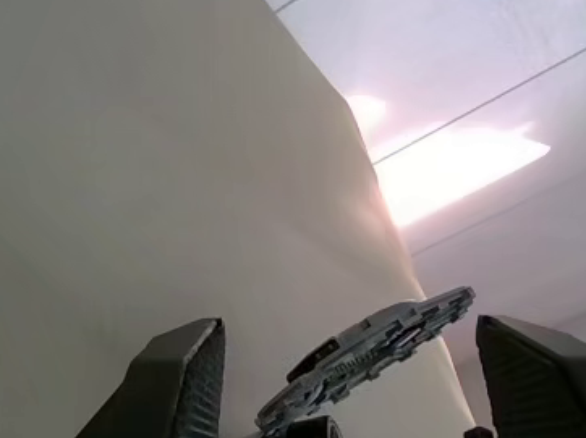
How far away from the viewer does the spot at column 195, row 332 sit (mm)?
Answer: 93mm
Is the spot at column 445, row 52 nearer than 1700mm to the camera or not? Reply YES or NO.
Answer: YES
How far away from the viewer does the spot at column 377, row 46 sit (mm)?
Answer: 914mm
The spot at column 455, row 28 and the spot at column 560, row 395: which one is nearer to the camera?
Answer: the spot at column 560, row 395
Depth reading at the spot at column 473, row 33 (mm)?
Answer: 927mm
